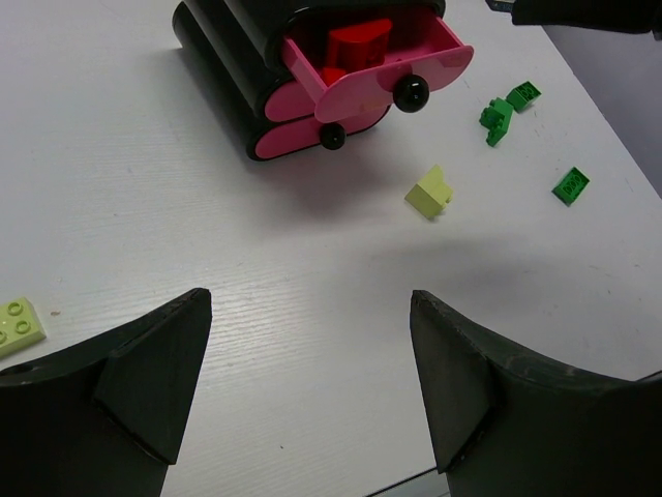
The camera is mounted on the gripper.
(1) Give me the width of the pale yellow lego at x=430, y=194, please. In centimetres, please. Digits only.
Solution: 4.3
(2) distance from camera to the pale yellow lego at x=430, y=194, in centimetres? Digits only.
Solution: 46.5
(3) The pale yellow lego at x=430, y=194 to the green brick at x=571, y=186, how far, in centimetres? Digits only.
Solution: 26.3
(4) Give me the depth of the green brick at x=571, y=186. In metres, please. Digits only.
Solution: 0.580
